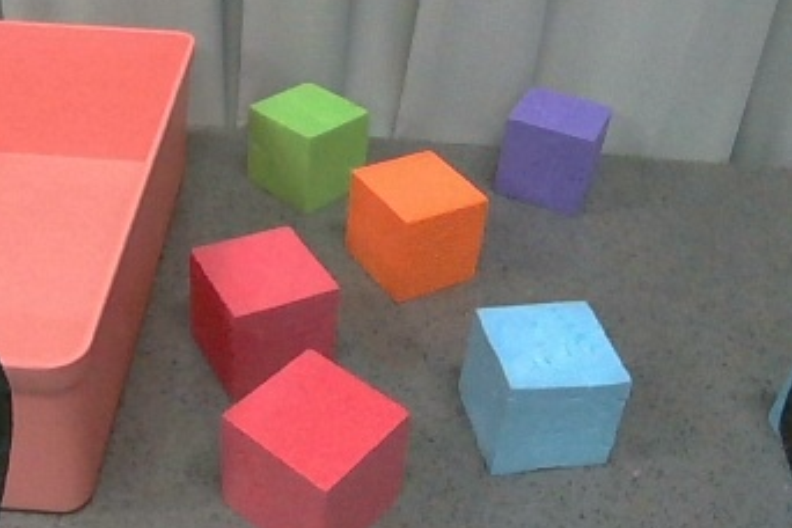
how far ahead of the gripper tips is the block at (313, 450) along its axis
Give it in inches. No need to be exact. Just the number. 8
